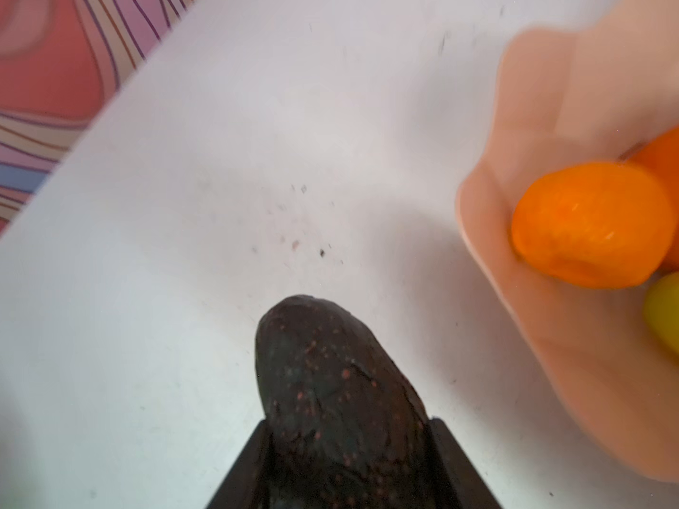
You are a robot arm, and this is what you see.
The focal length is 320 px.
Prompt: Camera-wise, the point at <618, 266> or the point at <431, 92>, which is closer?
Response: the point at <618, 266>

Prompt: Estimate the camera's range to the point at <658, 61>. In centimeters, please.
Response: 18.2 cm

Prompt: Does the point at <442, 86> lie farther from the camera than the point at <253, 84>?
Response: no

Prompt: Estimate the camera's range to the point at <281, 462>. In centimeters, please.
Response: 8.6 cm

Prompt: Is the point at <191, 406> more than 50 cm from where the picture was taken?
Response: no

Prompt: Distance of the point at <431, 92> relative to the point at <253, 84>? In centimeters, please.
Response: 17.7 cm

